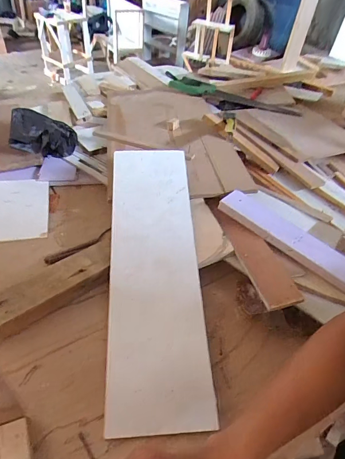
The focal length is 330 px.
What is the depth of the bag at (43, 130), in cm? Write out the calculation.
Edges: (10, 125), (77, 145)
Physical span ≈ 16.8 cm
Span in pixels = √((77 - 10)² + (145 - 125)²) = 70 px
Distance from the camera = focal length · physical span / span in pixels = 330 · 16.8 / 70 = 79.2 cm
